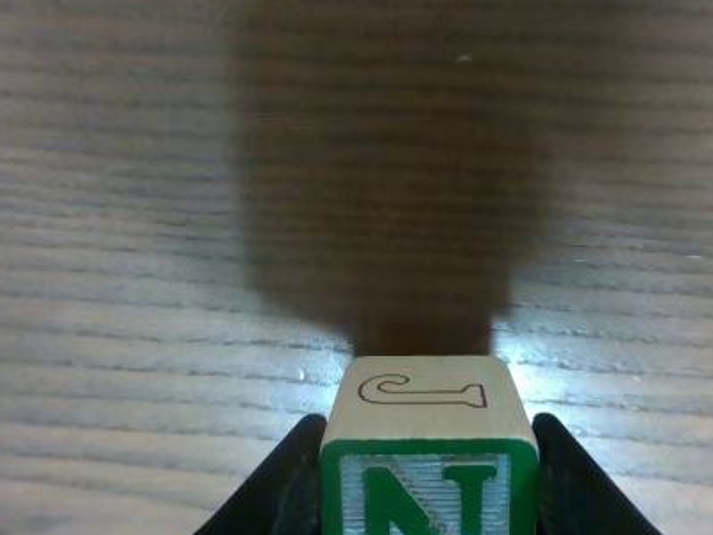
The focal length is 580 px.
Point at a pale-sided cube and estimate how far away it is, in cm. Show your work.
Location: (427, 455)
Endpoints: (320, 460), (538, 460)
Span in pixels = 538 − 320 = 218 px
Real span ≈ 2.9 cm
Depth = focal length × real span / span in pixels = 580 × 2.9 / 218 = 7.7 cm
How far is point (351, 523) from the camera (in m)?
0.077
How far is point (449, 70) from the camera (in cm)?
10.1
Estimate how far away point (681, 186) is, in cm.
10.8
